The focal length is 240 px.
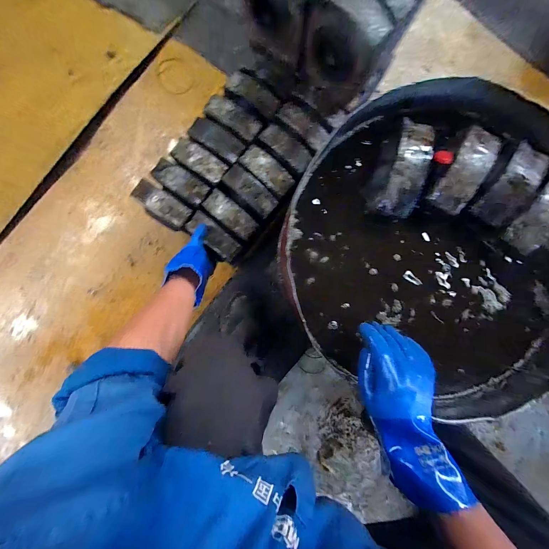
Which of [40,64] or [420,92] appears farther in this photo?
[40,64]

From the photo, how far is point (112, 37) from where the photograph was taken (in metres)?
0.814

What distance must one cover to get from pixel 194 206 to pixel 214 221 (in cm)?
7.0

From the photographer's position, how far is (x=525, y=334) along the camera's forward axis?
19.19 inches

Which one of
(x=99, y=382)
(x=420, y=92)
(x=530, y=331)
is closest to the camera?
(x=99, y=382)

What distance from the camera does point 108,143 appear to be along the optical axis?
0.839 metres

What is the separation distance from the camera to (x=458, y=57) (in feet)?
2.821

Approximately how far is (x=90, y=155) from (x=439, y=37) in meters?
1.266

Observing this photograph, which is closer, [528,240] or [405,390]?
[405,390]

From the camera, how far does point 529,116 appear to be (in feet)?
1.343

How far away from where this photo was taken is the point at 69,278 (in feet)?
2.655

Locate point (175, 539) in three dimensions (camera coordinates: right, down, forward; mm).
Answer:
(-72, 193, 178)

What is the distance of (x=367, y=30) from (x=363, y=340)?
585mm

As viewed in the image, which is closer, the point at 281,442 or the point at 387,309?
the point at 387,309

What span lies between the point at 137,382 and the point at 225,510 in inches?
6.54

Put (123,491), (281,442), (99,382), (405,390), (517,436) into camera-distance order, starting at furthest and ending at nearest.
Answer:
(517,436) > (281,442) > (405,390) > (99,382) > (123,491)

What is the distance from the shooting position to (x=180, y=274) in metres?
0.528

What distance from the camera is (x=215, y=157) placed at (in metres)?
0.654

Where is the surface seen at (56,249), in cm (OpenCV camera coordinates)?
(-72.3, -8.2, 80.9)

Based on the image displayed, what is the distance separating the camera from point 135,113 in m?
0.825

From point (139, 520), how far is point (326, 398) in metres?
0.696

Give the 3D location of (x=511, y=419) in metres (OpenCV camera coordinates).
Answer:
(0.843, 0.515, 0.869)

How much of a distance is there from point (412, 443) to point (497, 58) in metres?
1.264
